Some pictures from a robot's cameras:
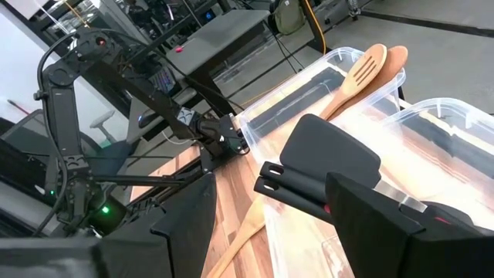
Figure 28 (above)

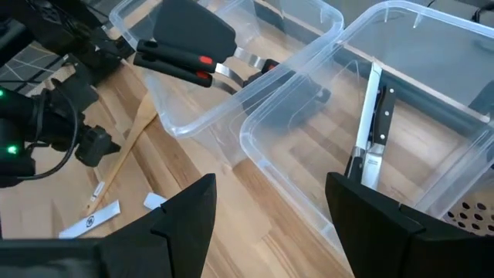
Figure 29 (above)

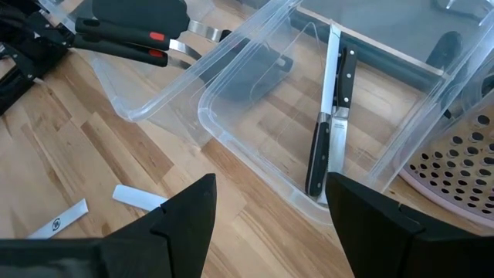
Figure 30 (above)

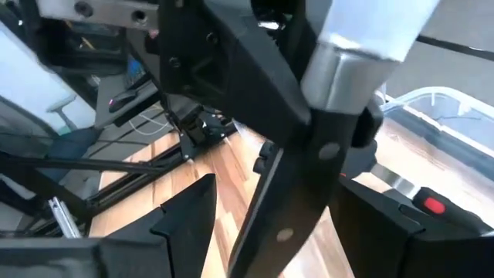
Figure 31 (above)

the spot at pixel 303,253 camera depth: 0.4 metres
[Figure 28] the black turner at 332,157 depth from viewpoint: 0.3 metres
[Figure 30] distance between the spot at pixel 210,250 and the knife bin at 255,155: 0.2 metres
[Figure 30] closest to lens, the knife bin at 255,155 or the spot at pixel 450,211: the knife bin at 255,155
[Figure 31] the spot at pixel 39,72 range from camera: 2.6 metres
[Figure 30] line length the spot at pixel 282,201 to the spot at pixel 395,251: 0.3 metres
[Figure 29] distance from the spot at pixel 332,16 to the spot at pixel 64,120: 0.4 metres
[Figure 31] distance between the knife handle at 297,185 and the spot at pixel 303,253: 0.4 metres
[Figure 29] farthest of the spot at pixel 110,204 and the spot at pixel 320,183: the spot at pixel 110,204
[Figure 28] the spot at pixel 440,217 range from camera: 0.3 metres
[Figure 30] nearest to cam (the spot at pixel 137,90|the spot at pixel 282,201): the spot at pixel 282,201
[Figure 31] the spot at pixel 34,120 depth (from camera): 2.0 metres
